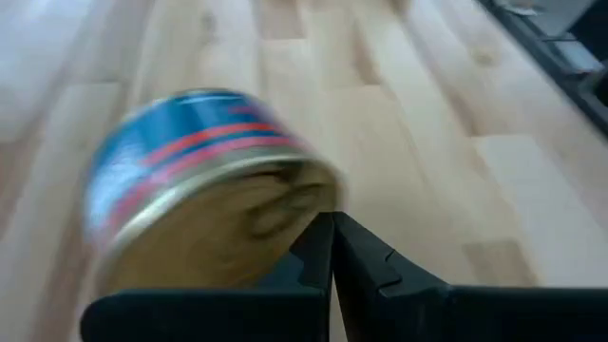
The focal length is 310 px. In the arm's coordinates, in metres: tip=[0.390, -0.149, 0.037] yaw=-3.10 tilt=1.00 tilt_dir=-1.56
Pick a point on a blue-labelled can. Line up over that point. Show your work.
Blue-labelled can: pixel (207, 190)
Going straight down, the gripper lands at: (323, 273)
Error right in the picture ≈ -0.036 m
Error up in the picture ≈ -0.007 m, after correcting for the viewing angle (in raw pixels, the point is above the landing spot)
Picture right, in the arm's axes = (cos(yaw), sin(yaw)) = (cos(-3.10), sin(-3.10)) = (-0.999, -0.042)
Picture up, in the arm's axes = (-sin(yaw), cos(yaw)) = (0.042, -0.999)
Move = error right × picture right + error up × picture up = -0.036 × (-0.999, -0.042) + (-0.007) × (0.042, -0.999) = (0.036, 0.009) m
New position = tip + move = (0.390, -0.149) + (0.036, 0.009) = (0.426, -0.140) m
Distance to move = √(0.036² + 0.009²) = 0.037 m
Lined up to begin with (within 0.02 m)? 0.037 ≥ 0.02, so no
